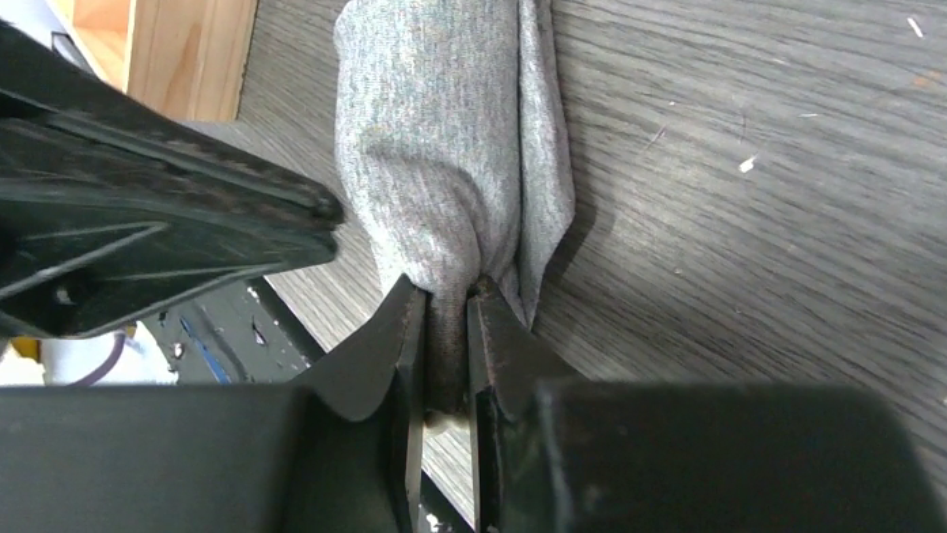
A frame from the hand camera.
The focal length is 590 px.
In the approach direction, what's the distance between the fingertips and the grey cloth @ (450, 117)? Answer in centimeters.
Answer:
1.9 centimeters
